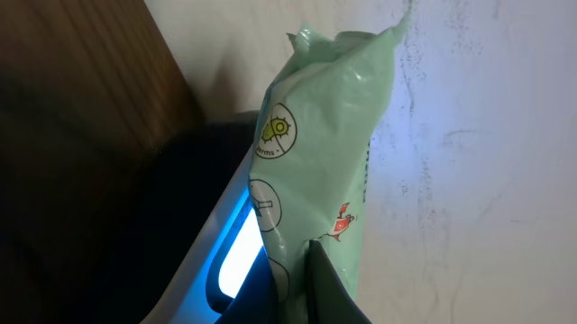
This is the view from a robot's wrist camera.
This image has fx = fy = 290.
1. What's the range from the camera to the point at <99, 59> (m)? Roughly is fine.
0.14
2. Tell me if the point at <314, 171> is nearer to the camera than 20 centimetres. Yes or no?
yes
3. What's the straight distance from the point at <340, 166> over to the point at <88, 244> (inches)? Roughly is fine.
5
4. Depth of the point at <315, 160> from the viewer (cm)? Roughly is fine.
8
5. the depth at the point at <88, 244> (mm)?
130
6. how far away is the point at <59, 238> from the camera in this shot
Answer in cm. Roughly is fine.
12
